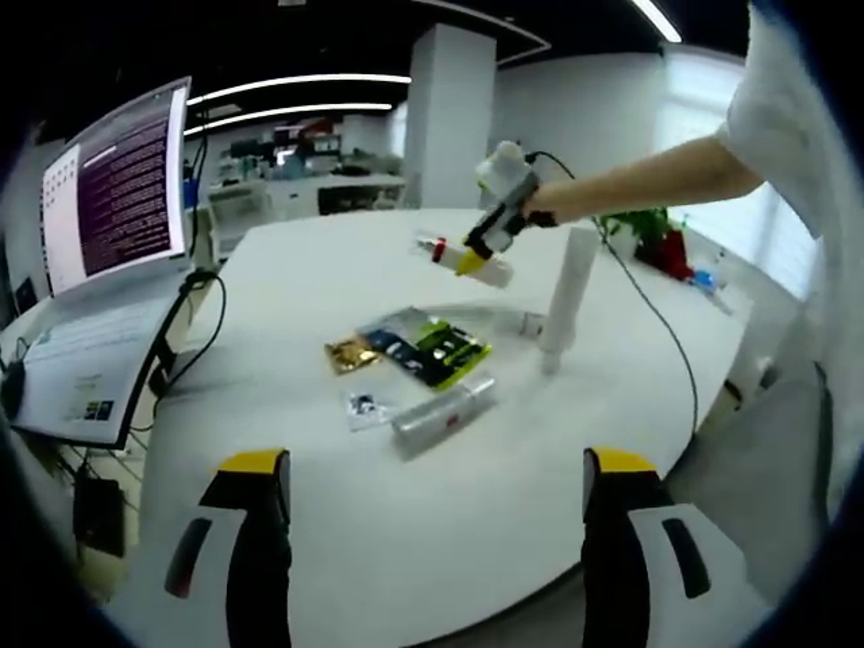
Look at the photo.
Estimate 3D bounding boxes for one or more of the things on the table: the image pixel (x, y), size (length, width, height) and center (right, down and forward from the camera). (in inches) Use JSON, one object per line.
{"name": "white cylindrical tube", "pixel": [423, 425], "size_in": [4.6, 1.2, 1.2], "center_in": [0.7, 3.5, 10.8]}

